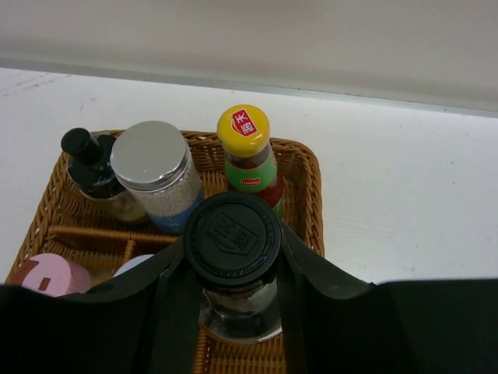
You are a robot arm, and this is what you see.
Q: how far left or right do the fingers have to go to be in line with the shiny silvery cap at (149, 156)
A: 0.069 meters to the left
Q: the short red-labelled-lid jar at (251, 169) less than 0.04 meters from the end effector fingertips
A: nope
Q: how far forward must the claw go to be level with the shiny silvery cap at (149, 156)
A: 0.085 meters
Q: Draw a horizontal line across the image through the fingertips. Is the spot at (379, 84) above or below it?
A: above
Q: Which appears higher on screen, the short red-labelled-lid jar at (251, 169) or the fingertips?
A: the short red-labelled-lid jar at (251, 169)
